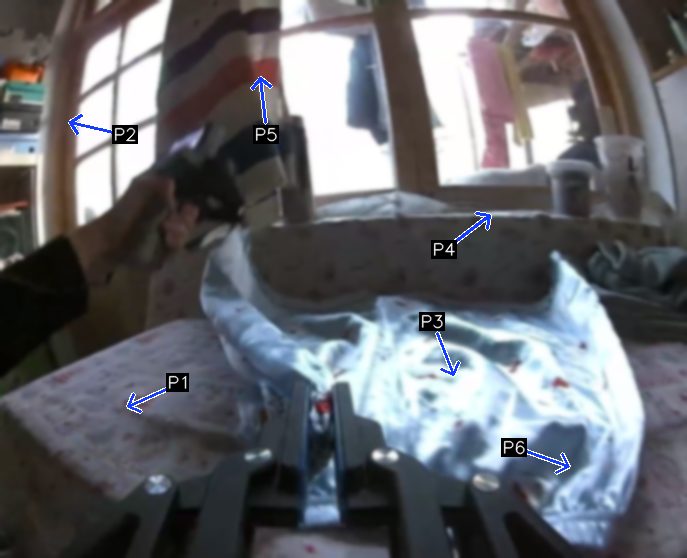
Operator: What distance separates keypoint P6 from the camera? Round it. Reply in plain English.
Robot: From where the picture was taken, keypoint P6 is about 12 cm away.
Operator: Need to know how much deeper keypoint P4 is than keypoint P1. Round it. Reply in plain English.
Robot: Compared with keypoint P1, keypoint P4 is farther from the lens by 30 cm.
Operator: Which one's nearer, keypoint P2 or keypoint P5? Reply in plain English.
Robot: Comparing how far keypoint P2 and keypoint P5 are from the camera, the nearer is keypoint P5.
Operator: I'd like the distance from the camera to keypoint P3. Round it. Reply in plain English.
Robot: The depth of keypoint P3 is 24 cm.
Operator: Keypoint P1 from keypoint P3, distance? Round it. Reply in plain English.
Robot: distance from keypoint P1 to keypoint P3 is roughly 27 cm
